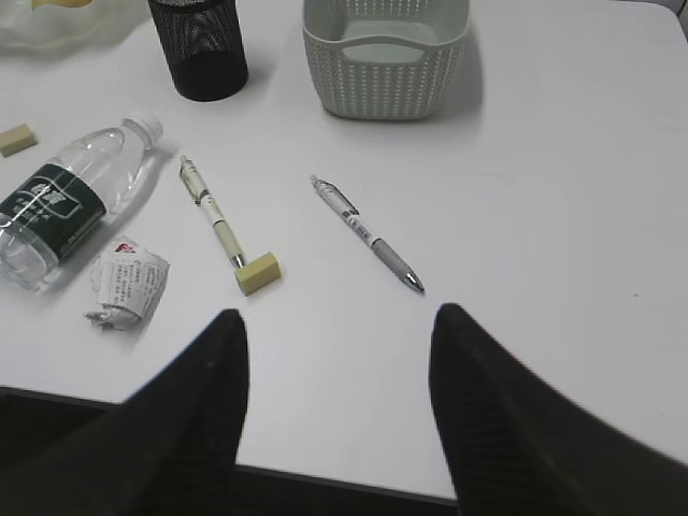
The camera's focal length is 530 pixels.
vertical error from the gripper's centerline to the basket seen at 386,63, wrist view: Up by 2.3 cm.
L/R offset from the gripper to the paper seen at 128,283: Left by 14.4 cm.
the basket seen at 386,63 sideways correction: Right by 4.5 cm.
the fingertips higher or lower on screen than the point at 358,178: Lower.
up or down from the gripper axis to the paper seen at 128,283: Down.
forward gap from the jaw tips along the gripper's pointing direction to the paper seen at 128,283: 22.7 cm.
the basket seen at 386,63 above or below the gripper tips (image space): Above.
